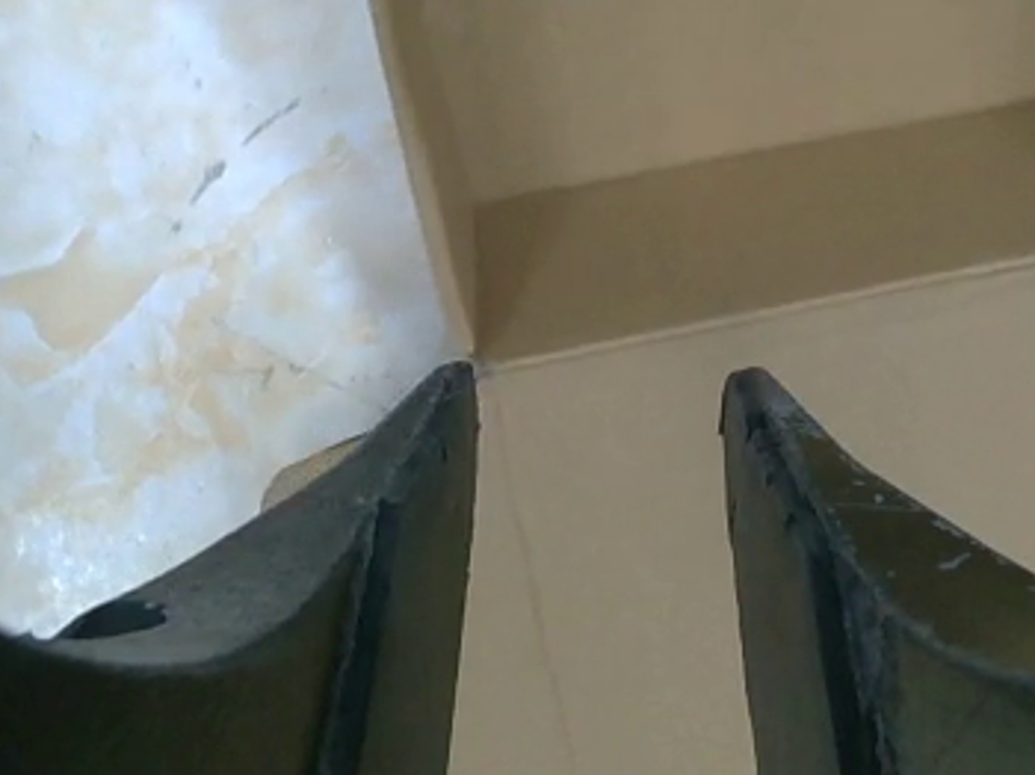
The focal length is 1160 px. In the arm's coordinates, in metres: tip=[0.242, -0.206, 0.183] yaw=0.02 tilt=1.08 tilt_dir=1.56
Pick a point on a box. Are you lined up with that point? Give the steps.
Box: pixel (897, 13)
Spot straight below the gripper: (578, 451)
Gap right in the picture: about 0.084 m
Gap up in the picture: about 0.116 m
Picture right, in the arm's axes = (cos(yaw), sin(yaw)) = (cos(0.02), sin(0.02)) = (1.000, 0.020)
Picture up, in the arm's axes = (-sin(yaw), cos(yaw)) = (-0.020, 1.000)
Move = gap right * picture right + gap up * picture up = 0.084 * (1.000, 0.020) + 0.116 * (-0.020, 1.000) = (0.082, 0.118) m
New position = tip + move = (0.242, -0.206) + (0.082, 0.118) = (0.324, -0.088) m
Length of the move = sqrt(0.082^2 + 0.118^2) = 0.144 m
Lined up (within 0.02 m)? 0.144 >= 0.02, so no
